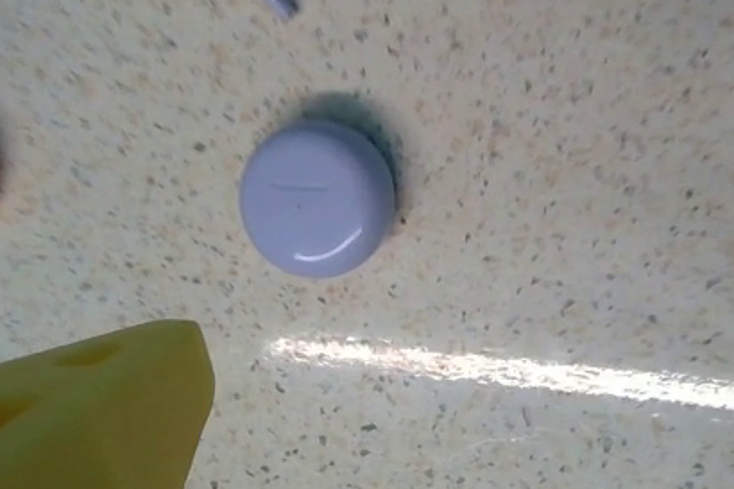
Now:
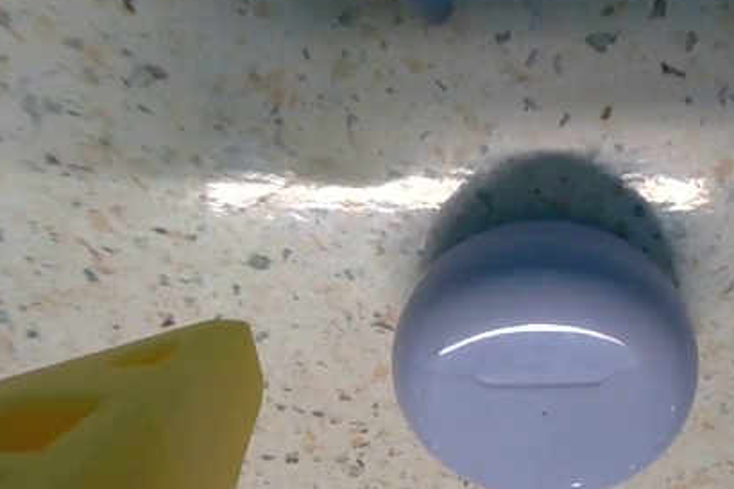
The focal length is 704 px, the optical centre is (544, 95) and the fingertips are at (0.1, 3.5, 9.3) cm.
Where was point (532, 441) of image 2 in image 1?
[295, 225]
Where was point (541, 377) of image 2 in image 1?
[300, 183]
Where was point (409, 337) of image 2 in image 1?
[248, 167]
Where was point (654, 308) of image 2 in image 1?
[364, 163]
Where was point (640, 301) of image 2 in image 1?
[353, 155]
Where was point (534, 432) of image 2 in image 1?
[296, 219]
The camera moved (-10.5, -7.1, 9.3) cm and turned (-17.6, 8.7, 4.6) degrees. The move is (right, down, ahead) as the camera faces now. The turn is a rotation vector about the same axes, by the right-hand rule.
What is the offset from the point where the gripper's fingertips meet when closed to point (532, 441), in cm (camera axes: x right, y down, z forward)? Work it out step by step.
Match in image 1: (295, 225)
Lens distortion: small
With the camera's turn undone = (295, 225) rotated by (17.6, -8.7, -4.6) degrees = (174, 33)
Shift in y = 33 - 441 = -408 px
Pixels from centre = 33 - 95 = -62 px
Depth = (focal length * move down - pixels from centre * move ahead) / shift = (704 * (-7.1) - (-62) * 9.3) / (-408) = (-4998.4 - (-576.6)) / (-408) = -4421.8 / (-408) = 10.8 cm
Right of the camera = (x - centre x) * depth / focal length = (532 - 544) * 10.8 / 704 = -0.2 cm
Down from the camera = (y - centre y) * depth / focal length = (441 - 95) * 10.8 / 704 = 5.3 cm
Offset = (right, down, depth) - fingertips = (-0.2, 5.3, 10.8) - (0.1, 3.5, 9.3) = (-0.3, 1.8, 1.5) cm
Between the fingers? no
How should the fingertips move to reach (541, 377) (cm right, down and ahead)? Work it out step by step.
Match in image 1: (300, 183)
Lens distortion: small
With the camera's turn undone = (300, 183) rotated by (17.6, -8.7, -4.6) degrees = (170, -11)
Shift in y = -11 - 377 = -388 px
Pixels from centre = -11 - 95 = -106 px
Depth = (focal length * move down - pixels from centre * move ahead) / shift = (704 * (-7.1) - (-106) * 9.3) / (-388) = (-4998.4 - (-985.8)) / (-388) = -4012.6 / (-388) = 10.3 cm
Right of the camera = (x - centre x) * depth / focal length = (541 - 544) * 10.3 / 704 = 0.0 cm
Down from the camera = (y - centre y) * depth / focal length = (377 - 95) * 10.3 / 704 = 4.1 cm
Offset = (right, down, depth) - fingertips = (0.0, 4.1, 10.3) - (0.1, 3.5, 9.3) = (-0.1, 0.6, 1.0) cm
Between the fingers? maybe
